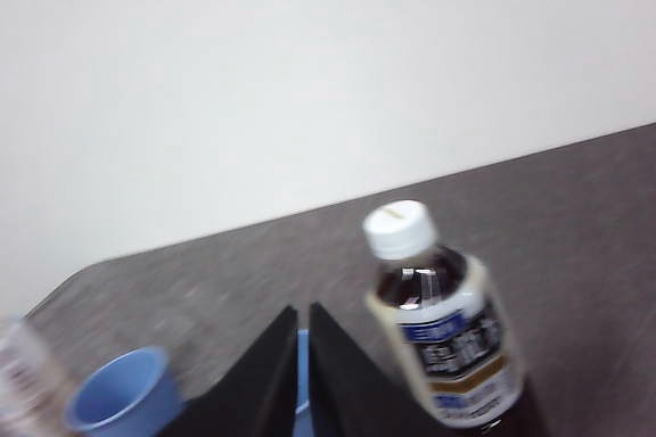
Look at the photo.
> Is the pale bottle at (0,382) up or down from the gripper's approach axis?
It's down in the gripper's frame.
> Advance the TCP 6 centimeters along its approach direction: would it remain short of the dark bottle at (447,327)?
yes
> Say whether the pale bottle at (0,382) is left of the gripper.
yes
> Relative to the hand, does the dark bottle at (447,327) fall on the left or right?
It's right for the dark bottle at (447,327).
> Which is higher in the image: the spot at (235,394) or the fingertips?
The fingertips are higher in the image.
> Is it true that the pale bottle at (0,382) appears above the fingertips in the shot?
No.
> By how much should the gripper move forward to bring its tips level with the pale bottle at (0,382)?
Approx. 0.239 meters.
